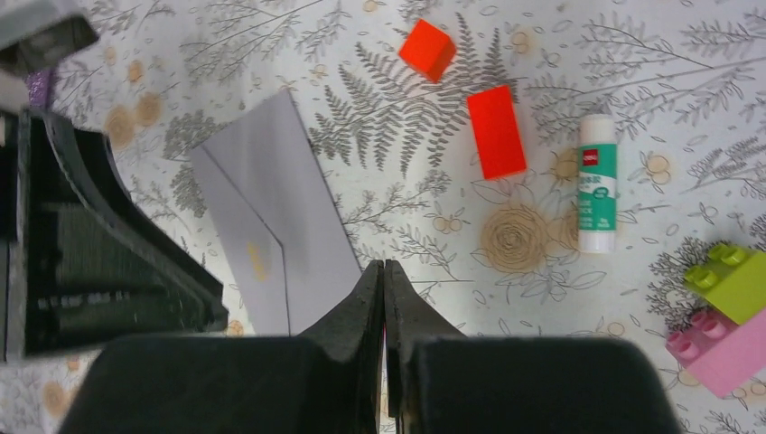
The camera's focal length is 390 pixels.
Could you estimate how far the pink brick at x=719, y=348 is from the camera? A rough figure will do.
About 19cm from the camera.
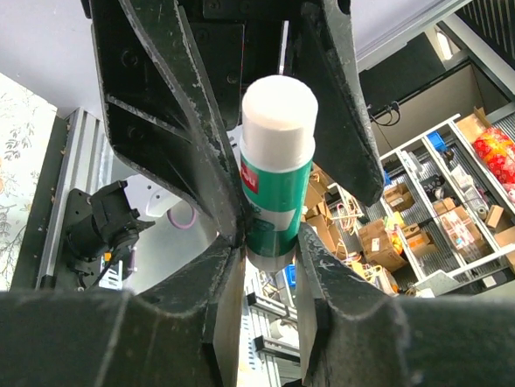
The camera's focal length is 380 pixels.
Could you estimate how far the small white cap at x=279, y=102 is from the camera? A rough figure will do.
About 9cm from the camera.
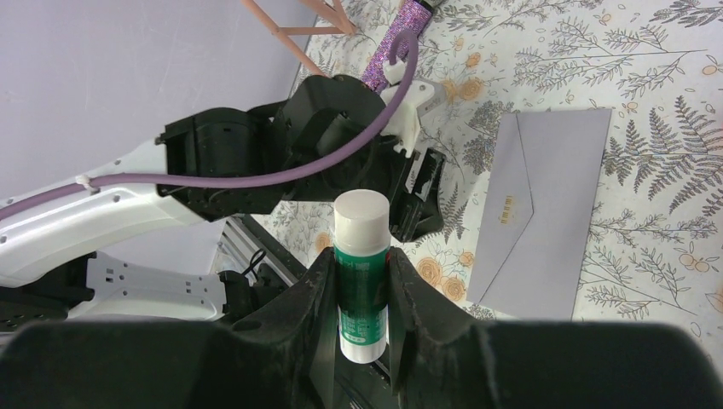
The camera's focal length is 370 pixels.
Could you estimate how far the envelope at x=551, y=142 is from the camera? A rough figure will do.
About 38cm from the camera.
